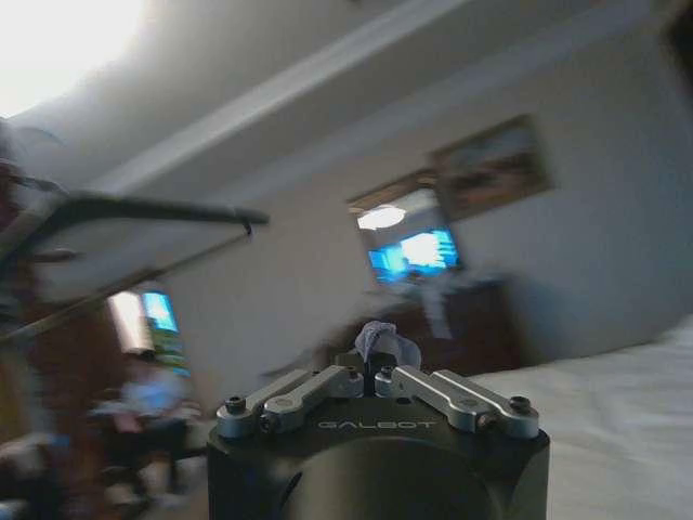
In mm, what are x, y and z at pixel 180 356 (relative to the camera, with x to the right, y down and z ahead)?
(-1727, 1005, 4541)

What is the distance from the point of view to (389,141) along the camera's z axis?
3647 mm

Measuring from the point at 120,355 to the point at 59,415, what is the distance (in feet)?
14.616

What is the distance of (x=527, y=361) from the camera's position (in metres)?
2.881

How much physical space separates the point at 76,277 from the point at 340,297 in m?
3.261

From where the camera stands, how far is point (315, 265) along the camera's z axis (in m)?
3.938

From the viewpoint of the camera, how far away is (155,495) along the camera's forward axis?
3544 mm

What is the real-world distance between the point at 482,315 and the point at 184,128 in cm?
251.6

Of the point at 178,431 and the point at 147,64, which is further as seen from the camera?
the point at 178,431

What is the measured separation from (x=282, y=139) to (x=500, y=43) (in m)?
1.811

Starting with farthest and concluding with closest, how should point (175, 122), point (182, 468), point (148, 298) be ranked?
1. point (148, 298)
2. point (182, 468)
3. point (175, 122)

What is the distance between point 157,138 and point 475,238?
2553 mm

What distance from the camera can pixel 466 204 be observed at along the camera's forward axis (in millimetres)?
3439

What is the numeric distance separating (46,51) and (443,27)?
7.278ft

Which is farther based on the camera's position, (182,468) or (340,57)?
(182,468)

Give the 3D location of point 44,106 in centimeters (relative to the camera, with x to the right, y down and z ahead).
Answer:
(-167.5, -88.7, 237.5)

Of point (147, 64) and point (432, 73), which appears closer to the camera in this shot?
point (147, 64)

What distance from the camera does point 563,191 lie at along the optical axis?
318.5 centimetres

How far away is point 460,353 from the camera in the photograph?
119.05 inches

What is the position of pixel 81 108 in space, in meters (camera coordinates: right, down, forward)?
(-1.534, -0.915, 2.484)

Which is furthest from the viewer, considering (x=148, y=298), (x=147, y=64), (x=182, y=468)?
(x=148, y=298)

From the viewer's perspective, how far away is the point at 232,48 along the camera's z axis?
240.0 cm

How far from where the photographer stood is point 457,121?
11.283 ft
